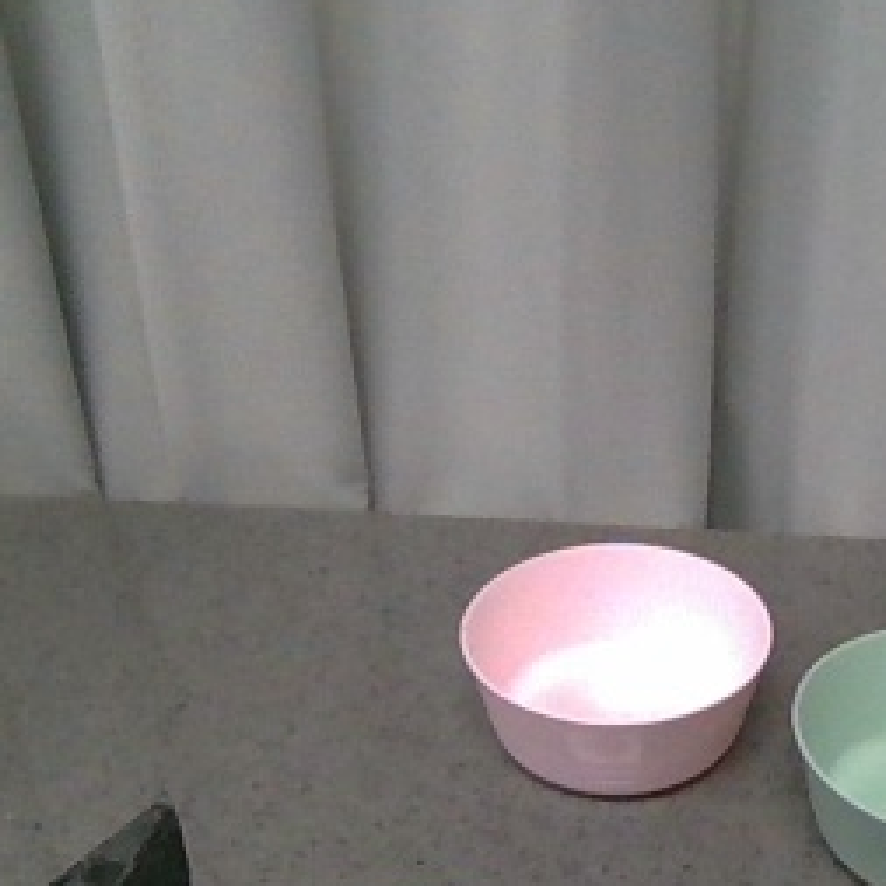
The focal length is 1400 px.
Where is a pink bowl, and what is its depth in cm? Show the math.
Position in the image: (621, 656)
Edges: (471, 668), (761, 668)
Size in pixels = 761 - 471 = 290 px
True size ≈ 11.3 cm
Depth = focal length * true size / size in pixels = 1400 * 11.3 / 290 = 54.6 cm
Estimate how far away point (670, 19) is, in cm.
56.6
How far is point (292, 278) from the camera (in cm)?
63.7
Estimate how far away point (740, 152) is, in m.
0.622
